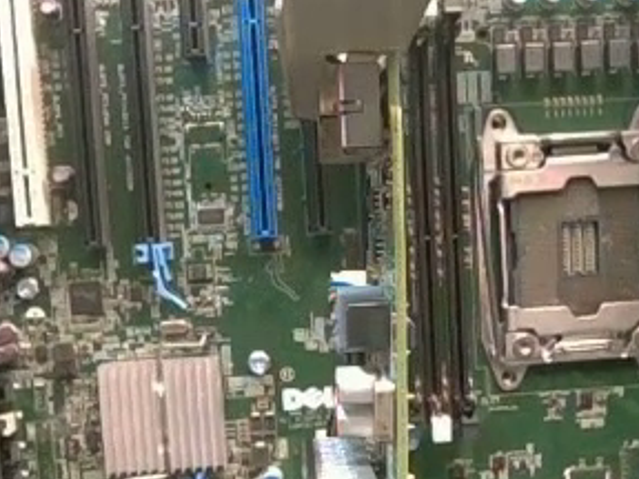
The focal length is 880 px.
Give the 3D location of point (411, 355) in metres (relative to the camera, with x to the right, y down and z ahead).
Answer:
(0.034, 0.043, 0.320)

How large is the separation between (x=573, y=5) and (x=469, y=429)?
0.160 m

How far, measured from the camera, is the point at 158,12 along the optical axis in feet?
1.051

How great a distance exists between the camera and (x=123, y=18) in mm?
317

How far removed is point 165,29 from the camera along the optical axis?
1.051 ft

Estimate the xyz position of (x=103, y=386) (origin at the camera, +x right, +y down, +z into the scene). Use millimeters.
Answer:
(-79, 54, 315)

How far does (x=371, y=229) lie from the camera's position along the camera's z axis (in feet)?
1.059

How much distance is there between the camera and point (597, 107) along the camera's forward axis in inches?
12.89

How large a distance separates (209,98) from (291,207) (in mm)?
49

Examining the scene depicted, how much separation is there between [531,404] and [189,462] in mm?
130

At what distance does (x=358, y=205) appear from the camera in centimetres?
32.2

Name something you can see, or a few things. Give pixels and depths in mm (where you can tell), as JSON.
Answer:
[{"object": "open CPU socket", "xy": [580, 236], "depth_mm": 325}, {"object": "gpu", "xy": [398, 446]}]

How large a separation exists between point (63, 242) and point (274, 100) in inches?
3.62

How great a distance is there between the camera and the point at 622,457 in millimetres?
329

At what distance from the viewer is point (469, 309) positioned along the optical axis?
323 millimetres
